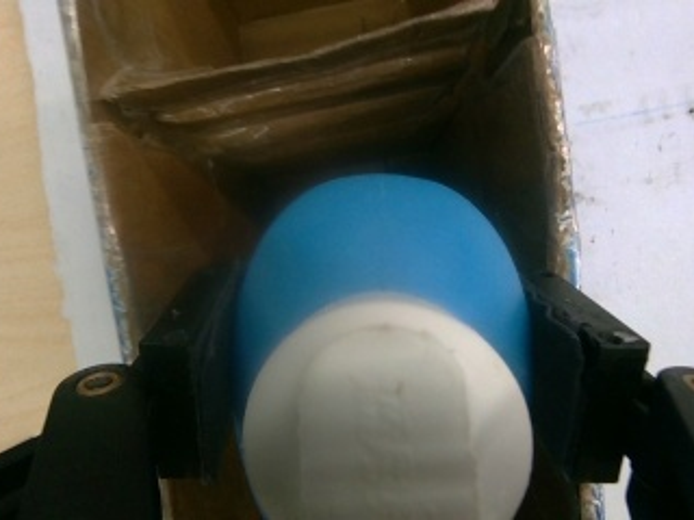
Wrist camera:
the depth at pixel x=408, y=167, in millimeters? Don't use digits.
two hundred thirty millimetres

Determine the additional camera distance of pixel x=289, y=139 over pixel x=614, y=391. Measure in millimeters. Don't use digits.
one hundred four millimetres

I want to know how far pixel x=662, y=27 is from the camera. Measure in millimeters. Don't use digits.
two hundred sixty millimetres

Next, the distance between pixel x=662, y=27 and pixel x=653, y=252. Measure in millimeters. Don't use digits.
one hundred twenty-one millimetres

